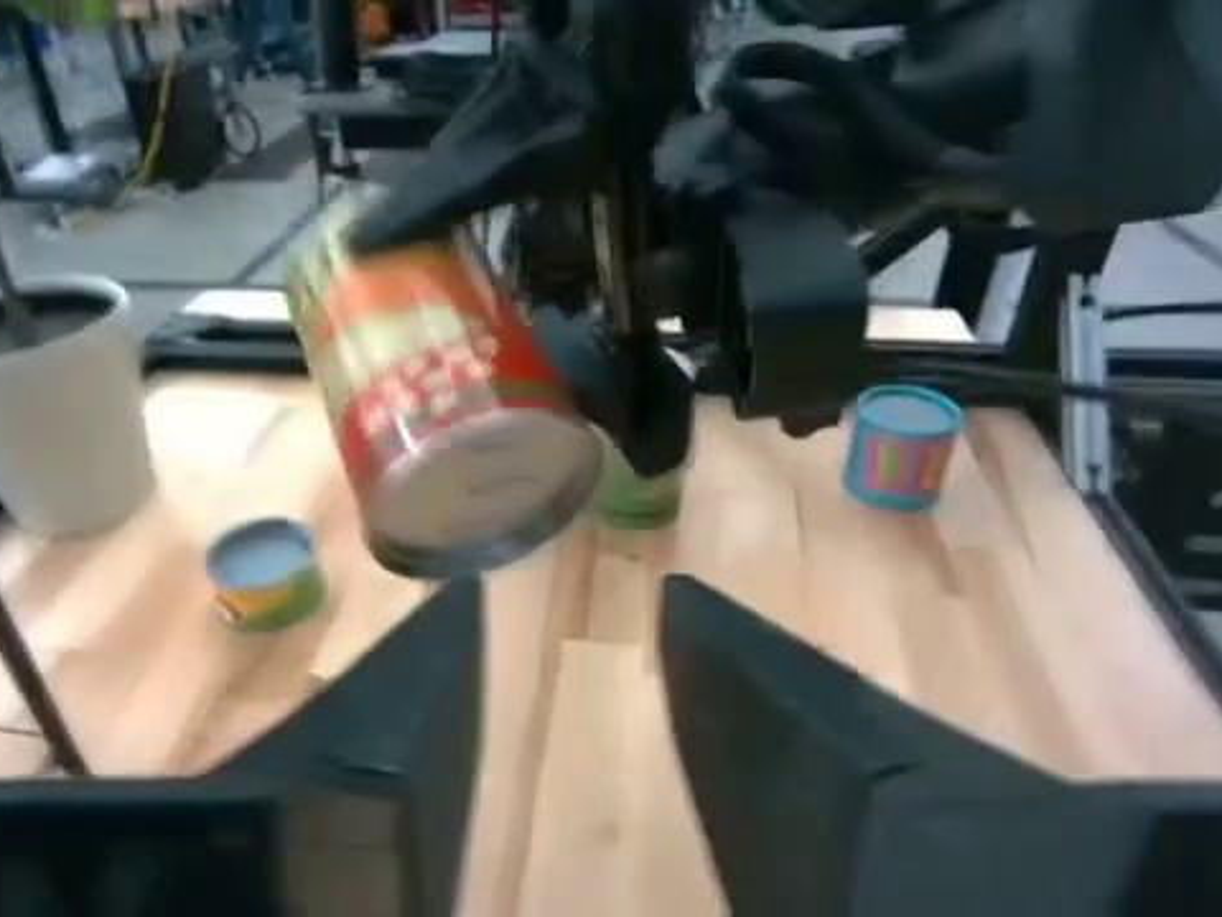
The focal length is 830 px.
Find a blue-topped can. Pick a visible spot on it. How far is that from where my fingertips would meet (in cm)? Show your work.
Where the fingertips would meet: pixel (575, 610), depth ≈ 11.0 cm
Blue-topped can: pixel (907, 416), depth ≈ 52.6 cm
Ahead = object depth - fingertip depth = 52.6 - 11.0 = 41.6 cm
Right of the fingertips ≈ 25.2 cm
Down from the fingertips ≈ -5.1 cm
Total distance = √(ahead² + right² + down²) = √(41.6² + 25.2² + (-5.1)²) = 48.9 cm
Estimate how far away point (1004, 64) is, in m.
0.209
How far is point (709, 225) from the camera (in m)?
0.251
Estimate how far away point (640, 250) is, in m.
0.261
